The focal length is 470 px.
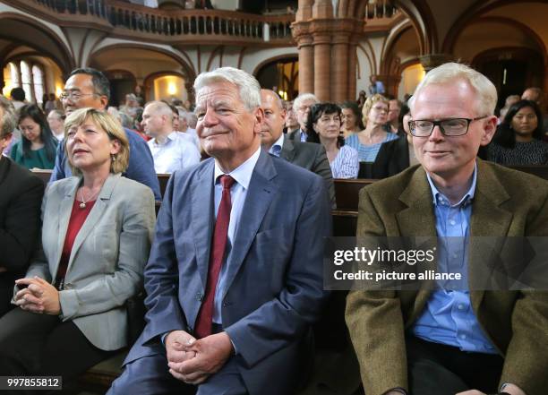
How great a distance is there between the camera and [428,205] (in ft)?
5.49

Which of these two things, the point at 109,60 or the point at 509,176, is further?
the point at 109,60

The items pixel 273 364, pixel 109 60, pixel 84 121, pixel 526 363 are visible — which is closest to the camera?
pixel 526 363

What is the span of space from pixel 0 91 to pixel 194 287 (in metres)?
16.4

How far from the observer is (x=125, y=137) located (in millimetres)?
2359

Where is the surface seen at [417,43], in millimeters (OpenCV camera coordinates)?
(4663, -4997, 15383)

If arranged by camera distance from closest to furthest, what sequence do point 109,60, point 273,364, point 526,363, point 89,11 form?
point 526,363 < point 273,364 < point 89,11 < point 109,60

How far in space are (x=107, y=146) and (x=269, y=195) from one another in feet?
3.05

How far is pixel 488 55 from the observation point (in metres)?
15.1

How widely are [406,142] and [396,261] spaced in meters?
2.65

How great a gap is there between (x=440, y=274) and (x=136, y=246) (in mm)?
1268

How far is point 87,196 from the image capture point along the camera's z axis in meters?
2.23

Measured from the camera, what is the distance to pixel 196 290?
1.79 m

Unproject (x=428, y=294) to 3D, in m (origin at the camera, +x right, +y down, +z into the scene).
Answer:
(0.53, 0.33, 1.62)

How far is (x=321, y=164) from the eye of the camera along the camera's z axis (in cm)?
337

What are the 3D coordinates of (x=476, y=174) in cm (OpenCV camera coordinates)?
(72, -8, 169)

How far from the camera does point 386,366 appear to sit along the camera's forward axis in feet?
4.86

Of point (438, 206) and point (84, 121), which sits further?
point (84, 121)

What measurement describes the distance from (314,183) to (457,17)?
9.97 metres

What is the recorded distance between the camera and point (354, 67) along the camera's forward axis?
8.56 meters

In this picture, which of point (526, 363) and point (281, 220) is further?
point (281, 220)

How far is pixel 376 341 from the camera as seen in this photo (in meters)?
1.55

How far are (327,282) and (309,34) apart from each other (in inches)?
294
